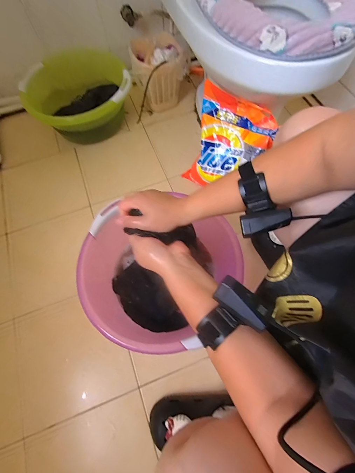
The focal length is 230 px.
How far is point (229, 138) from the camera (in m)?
0.678
